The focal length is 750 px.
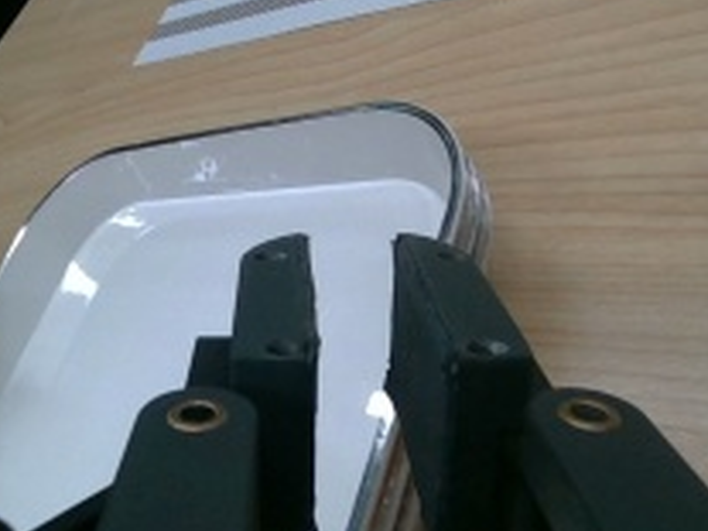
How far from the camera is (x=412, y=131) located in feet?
0.553

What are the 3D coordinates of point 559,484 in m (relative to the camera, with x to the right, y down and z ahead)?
(0.017, 0.018, 0.064)

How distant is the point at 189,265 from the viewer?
0.691ft

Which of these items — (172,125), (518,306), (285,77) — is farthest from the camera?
(172,125)

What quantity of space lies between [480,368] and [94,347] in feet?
0.530

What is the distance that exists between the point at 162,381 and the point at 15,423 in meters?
0.051

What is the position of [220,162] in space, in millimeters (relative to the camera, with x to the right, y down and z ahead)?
(-38, -29, 207)

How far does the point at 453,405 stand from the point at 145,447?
0.030 meters

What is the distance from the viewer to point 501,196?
0.577 ft

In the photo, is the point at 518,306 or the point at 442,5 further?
the point at 442,5

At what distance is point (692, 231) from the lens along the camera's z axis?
0.484 ft

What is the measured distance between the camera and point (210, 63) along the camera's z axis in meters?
0.285

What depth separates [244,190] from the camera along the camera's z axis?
0.693 feet

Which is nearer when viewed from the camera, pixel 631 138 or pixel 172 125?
pixel 631 138

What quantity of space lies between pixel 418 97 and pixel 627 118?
2.38 inches

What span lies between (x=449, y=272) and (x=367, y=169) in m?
0.097

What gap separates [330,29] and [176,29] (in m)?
0.098

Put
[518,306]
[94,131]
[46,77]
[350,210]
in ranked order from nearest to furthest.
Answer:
[518,306], [350,210], [94,131], [46,77]

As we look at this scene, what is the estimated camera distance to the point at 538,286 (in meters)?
0.158

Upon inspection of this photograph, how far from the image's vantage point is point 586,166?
168 mm

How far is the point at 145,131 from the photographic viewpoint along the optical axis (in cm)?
28.3

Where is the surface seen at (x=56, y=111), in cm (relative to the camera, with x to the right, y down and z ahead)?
(-14.1, -7.3, 34.1)

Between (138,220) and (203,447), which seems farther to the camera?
(138,220)
